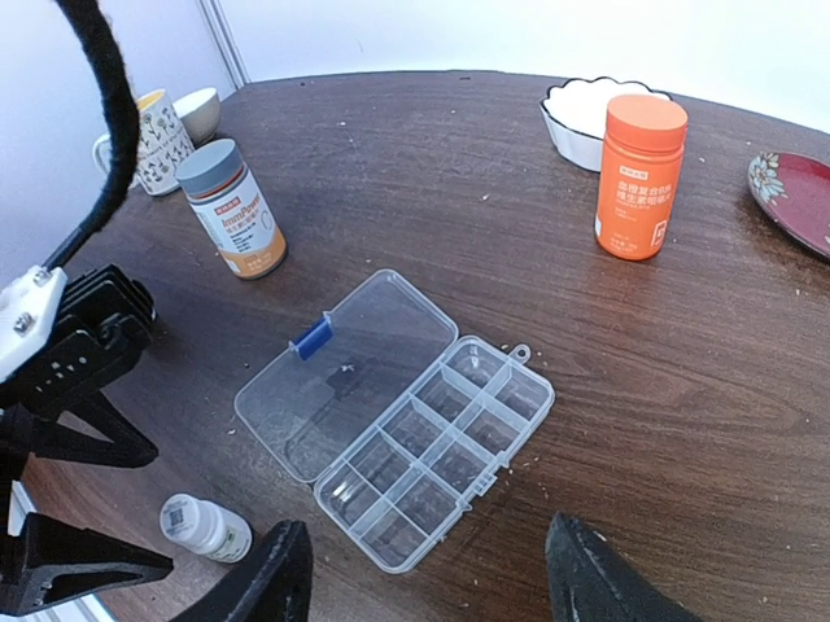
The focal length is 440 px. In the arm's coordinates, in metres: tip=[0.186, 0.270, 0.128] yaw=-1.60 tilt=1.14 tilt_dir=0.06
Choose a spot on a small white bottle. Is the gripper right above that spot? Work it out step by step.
Small white bottle: at (217, 534)
Spot straight below the gripper: (476, 583)
Error right in the picture ≈ -0.124 m
Error up in the picture ≈ 0.016 m
Picture right, in the arm's axes = (cos(yaw), sin(yaw)) = (cos(-1.60), sin(-1.60)) = (-0.029, -1.000)
Picture up, in the arm's axes = (-sin(yaw), cos(yaw)) = (1.000, -0.029)
Move = error right × picture right + error up × picture up = -0.124 × (-0.029, -1.000) + 0.016 × (1.000, -0.029) = (0.020, 0.124) m
Target = tip + move = (0.186, 0.270) + (0.020, 0.124) = (0.206, 0.394) m
Length of the move = √(0.020² + 0.124²) = 0.126 m
Lined up (within 0.02 m)? 0.126 ≥ 0.02, so no
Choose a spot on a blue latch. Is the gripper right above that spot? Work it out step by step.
Blue latch: at (315, 337)
Spot straight below the gripper: (476, 583)
Error right in the picture ≈ -0.084 m
Error up in the picture ≈ 0.137 m
Picture right, in the arm's axes = (cos(yaw), sin(yaw)) = (cos(-1.60), sin(-1.60)) = (-0.029, -1.000)
Picture up, in the arm's axes = (-sin(yaw), cos(yaw)) = (1.000, -0.029)
Move = error right × picture right + error up × picture up = -0.084 × (-0.029, -1.000) + 0.137 × (1.000, -0.029) = (0.139, 0.080) m
Target = tip + move = (0.186, 0.270) + (0.139, 0.080) = (0.325, 0.350) m
Length of the move = √(0.139² + 0.080²) = 0.160 m
Lined up (within 0.02 m)? 0.160 ≥ 0.02, so no
